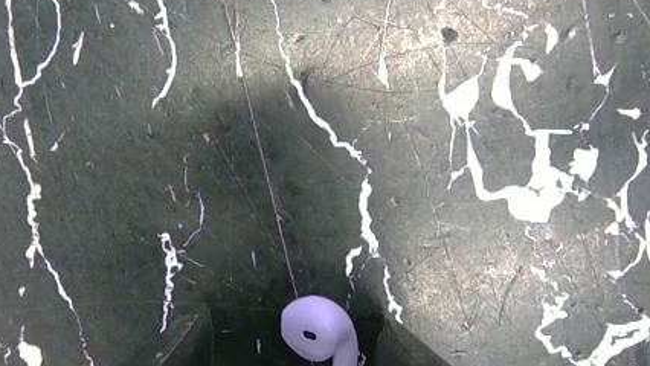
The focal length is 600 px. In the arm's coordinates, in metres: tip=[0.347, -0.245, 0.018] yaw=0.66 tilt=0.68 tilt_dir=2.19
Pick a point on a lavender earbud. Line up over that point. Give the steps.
Lavender earbud: pixel (318, 328)
Going straight down, the gripper lands at: (291, 325)
Offset right in the picture ≈ 0.006 m
Offset up in the picture ≈ 0.000 m
Picture right, in the arm's axes = (cos(yaw), sin(yaw)) = (cos(0.66), sin(0.66)) = (0.790, 0.613)
Picture up, in the arm's axes = (-sin(yaw), cos(yaw)) = (-0.613, 0.790)
Move = offset right × picture right + offset up × picture up = 0.006 × (0.790, 0.613) + 0.000 × (-0.613, 0.790) = (0.005, 0.004) m
Target = tip + move = (0.347, -0.245) + (0.005, 0.004) = (0.352, -0.241) m
Distance to move = √(0.005² + 0.004²) = 0.006 m
Lined up before the move (within 0.02 m)? 0.006 < 0.02, so yes
